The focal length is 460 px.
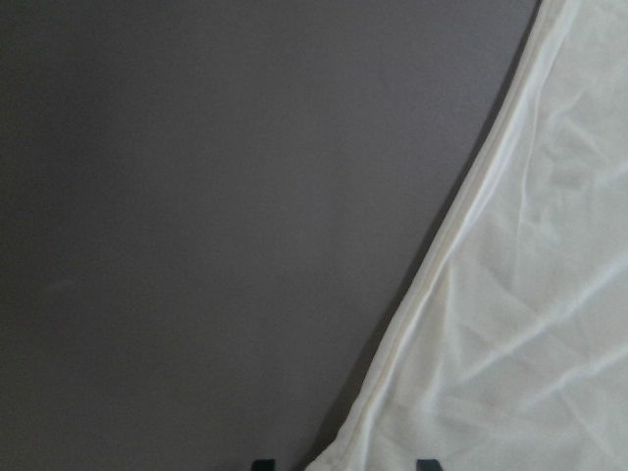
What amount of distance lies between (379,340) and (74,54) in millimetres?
144

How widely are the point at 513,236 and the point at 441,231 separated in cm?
3.1

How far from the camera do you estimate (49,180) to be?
0.148 meters

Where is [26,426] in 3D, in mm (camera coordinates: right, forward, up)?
(-91, 143, -60)

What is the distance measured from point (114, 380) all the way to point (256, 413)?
0.049 m

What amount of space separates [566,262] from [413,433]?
9.3 cm

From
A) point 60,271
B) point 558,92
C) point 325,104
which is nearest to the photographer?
point 60,271

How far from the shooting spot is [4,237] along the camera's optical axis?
144 mm

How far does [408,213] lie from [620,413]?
4.92 inches

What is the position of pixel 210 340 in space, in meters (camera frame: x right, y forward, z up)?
(-0.036, 0.156, -0.035)

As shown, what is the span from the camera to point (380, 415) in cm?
16.7

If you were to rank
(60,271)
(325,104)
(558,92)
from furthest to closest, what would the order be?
(558,92) → (325,104) → (60,271)

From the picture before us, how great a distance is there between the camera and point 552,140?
0.615 feet

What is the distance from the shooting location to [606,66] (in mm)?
195

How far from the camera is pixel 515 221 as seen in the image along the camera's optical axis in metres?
0.182

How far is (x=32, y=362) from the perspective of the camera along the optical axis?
5.69 inches

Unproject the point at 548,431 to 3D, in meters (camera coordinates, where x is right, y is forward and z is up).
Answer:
(0.093, 0.182, -0.077)

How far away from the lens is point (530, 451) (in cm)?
18.0

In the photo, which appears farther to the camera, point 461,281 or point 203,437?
point 461,281

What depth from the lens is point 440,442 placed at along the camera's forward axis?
17.2 centimetres

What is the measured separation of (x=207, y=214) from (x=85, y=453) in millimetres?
87
